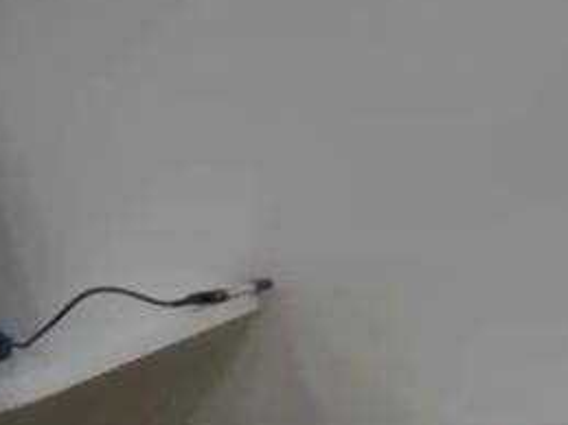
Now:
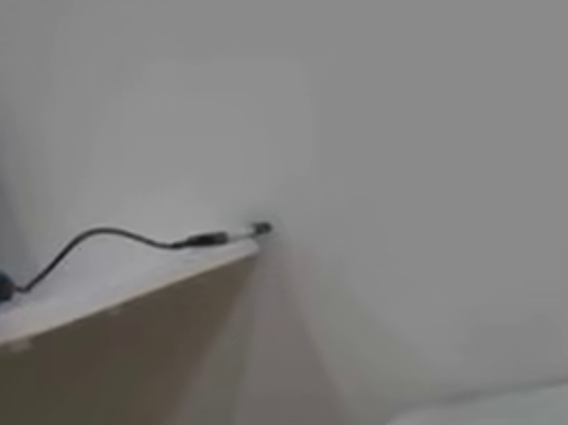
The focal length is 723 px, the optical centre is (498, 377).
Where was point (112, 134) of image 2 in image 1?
[118, 191]
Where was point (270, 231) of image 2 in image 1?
[272, 287]
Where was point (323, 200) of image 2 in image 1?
[325, 259]
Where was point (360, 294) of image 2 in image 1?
[360, 352]
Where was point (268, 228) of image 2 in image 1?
[269, 285]
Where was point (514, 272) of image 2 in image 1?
[514, 333]
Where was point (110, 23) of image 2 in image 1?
[120, 84]
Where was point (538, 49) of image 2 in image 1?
[540, 116]
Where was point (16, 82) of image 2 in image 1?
[25, 139]
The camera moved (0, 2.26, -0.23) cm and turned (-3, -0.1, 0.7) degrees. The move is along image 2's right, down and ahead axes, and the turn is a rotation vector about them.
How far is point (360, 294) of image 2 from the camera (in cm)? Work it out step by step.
Match in image 1: (360, 352)
Lens distortion: small
With the camera's turn undone = (360, 352) rotated by (3, 0.1, -0.7) degrees = (360, 316)
Disparity in y = 316 − 294 = 22 px
Pixels from centre = 316 − 377 = -61 px
Depth = (focal length × move down − pixels from centre × move ahead) ÷ disparity = (723 × 2.26 − (-61) × (-0.23)) ÷ 22 = (1633.98 − 14.03) ÷ 22 = 1619.95 ÷ 22 = 73.6 cm
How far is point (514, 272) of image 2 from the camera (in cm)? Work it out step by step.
Match in image 1: (514, 333)
Lens distortion: small
With the camera's turn undone = (514, 333) rotated by (3, 0.1, -0.7) degrees = (515, 295)
Disparity in y = 295 − 272 = 23 px
Pixels from centre = 295 − 377 = -82 px
Depth = (focal length × move down − pixels from centre × move ahead) ÷ disparity = (723 × 2.26 − (-82) × (-0.23)) ÷ 23 = (1633.98 − 18.86) ÷ 23 = 1615.12 ÷ 23 = 70.2 cm
